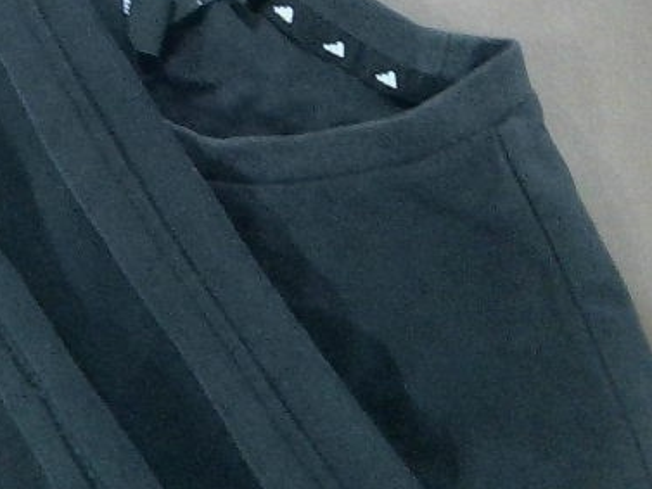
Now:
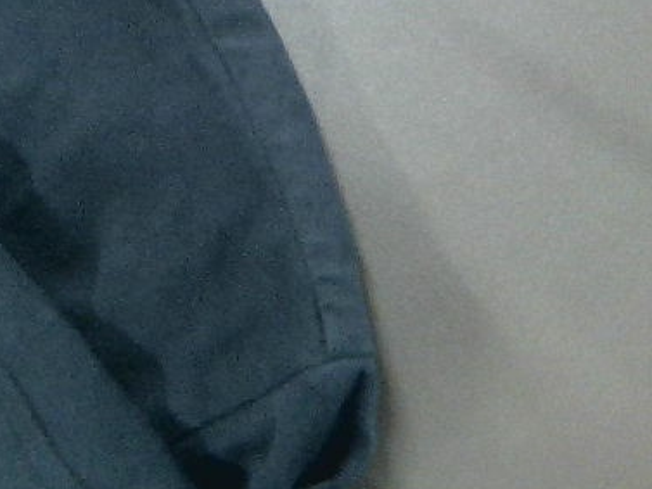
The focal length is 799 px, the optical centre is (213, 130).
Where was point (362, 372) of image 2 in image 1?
out of view
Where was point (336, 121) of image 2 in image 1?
out of view
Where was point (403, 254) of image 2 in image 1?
out of view
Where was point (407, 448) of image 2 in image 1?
out of view
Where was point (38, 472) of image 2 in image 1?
out of view
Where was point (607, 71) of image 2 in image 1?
out of view
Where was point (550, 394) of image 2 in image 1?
out of view
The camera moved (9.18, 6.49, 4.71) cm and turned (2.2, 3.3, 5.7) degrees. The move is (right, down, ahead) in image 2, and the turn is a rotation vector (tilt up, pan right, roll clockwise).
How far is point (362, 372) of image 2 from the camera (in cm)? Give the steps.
Match in image 1: out of view, so can't triangulate
Estimated depth ≈ 16.0 cm
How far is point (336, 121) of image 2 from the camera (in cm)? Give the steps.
Match in image 1: out of view, so can't triangulate
Estimated depth ≈ 17.4 cm
